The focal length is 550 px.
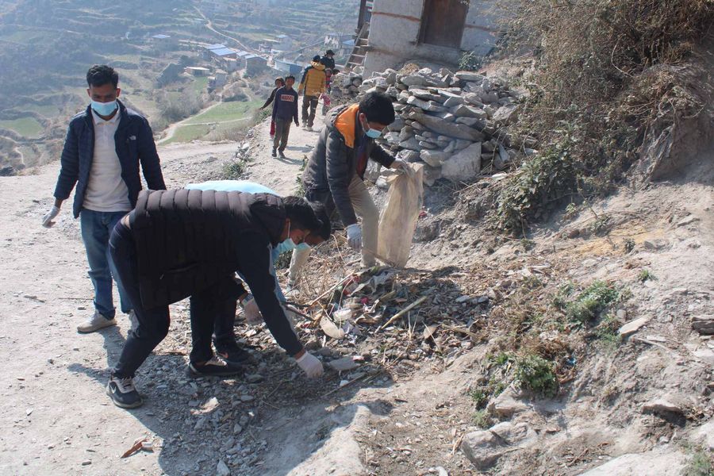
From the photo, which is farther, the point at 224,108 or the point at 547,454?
the point at 224,108

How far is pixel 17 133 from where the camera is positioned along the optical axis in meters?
37.5

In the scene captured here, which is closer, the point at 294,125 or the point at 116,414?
the point at 116,414

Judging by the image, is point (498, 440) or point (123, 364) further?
point (123, 364)

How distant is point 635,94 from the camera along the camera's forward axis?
448 centimetres

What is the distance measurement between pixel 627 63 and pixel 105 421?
4.85 m

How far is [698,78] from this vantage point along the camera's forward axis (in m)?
4.29

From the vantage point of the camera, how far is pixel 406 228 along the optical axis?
459cm

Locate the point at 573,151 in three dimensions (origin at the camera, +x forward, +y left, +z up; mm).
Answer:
(4688, -1835, 728)

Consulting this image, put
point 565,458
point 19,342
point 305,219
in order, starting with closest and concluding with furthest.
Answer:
1. point 565,458
2. point 305,219
3. point 19,342

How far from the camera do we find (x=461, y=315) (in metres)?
3.75

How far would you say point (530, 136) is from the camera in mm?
5598

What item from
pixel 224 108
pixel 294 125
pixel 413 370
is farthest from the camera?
pixel 224 108

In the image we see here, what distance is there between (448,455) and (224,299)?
1.64 metres

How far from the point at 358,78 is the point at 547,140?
8207 millimetres

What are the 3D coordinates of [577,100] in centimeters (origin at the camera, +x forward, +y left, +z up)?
(505, -201, 125)

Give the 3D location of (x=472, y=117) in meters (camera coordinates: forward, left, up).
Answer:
(5.94, -1.24, 1.30)

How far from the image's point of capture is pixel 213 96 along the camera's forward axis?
140 feet

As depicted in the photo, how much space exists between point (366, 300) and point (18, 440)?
229 centimetres

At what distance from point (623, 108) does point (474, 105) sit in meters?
2.00

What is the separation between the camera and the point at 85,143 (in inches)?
147

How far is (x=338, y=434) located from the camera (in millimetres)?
2797

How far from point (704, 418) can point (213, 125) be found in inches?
1045
